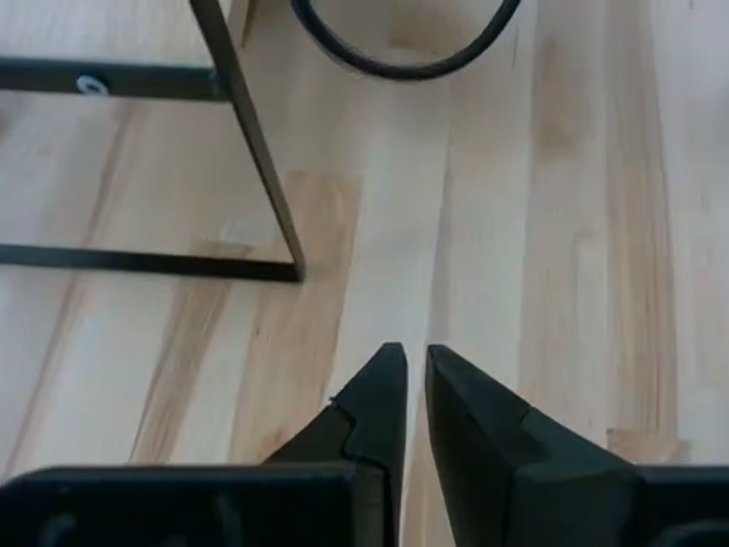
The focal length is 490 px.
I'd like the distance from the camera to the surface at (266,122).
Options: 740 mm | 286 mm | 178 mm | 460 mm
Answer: 286 mm
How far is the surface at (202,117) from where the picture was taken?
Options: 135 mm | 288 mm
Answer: 288 mm
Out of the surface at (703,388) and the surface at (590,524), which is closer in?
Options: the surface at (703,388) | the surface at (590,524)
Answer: the surface at (590,524)
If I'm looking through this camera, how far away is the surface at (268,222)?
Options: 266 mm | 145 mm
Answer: 266 mm
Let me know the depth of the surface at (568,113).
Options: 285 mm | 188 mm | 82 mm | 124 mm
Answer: 285 mm
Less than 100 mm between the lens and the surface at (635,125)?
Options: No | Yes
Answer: No
